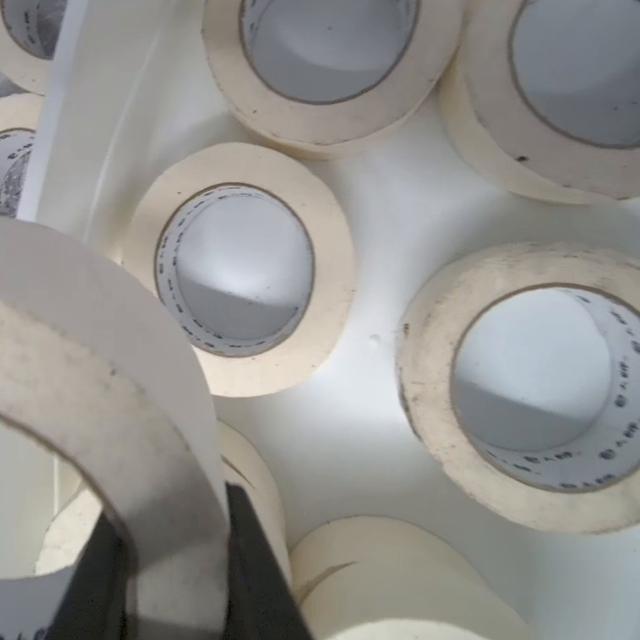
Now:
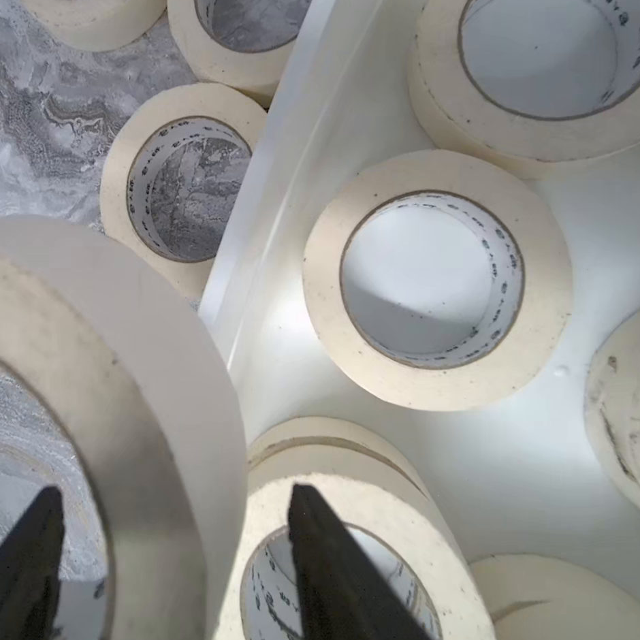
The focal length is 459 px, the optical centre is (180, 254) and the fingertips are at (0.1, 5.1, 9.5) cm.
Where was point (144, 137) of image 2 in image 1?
out of view
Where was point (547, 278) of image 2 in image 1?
[334, 258]
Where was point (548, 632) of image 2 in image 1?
[354, 593]
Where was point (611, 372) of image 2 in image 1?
[404, 339]
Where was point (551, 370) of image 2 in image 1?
[362, 341]
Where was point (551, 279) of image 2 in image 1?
[337, 258]
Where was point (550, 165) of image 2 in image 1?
[329, 147]
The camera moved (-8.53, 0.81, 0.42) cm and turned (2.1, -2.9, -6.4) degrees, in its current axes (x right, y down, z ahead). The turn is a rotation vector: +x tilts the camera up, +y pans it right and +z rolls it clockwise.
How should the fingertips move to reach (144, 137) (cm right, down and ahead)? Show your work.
Same point in image 1: out of view, so can't triangulate
Estimated depth: about 27.6 cm
Right of the camera: about -2.2 cm
Down from the camera: about -6.5 cm
From the fingertips = (right, down, depth) - fingertips = (-2.2, -6.5, 27.6) - (0.1, 5.1, 9.5) = (-2.3, -11.6, 18.1) cm
Between the fingers? no
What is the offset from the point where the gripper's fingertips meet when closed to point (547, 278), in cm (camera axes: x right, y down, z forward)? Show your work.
Same point in image 1: (334, 258)
Lens distortion: small
With the camera's turn undone = (334, 258) rotated by (-2.1, 2.9, 6.4) degrees = (358, 294)
Shift in x = 358 - 547 = -189 px
Pixels from centre = 358 - 180 = 178 px
Depth = (focal length * move right - pixels from centre * move ahead) / shift = (459 * (-8.53) - 178 * 0.42) / (-189) = (-3915.27 - 74.76) / (-189) = -3990.03 / (-189) = 21.1 cm
Right of the camera = (x - centre x) * depth / focal length = (547 - 180) * 21.1 / 459 = 16.9 cm
Down from the camera = (y - centre y) * depth / focal length = (278 - 254) * 21.1 / 459 = 1.1 cm
From the fingertips = (right, down, depth) - fingertips = (16.9, 1.1, 21.1) - (0.1, 5.1, 9.5) = (16.8, -4.0, 11.6) cm
Between the fingers? no
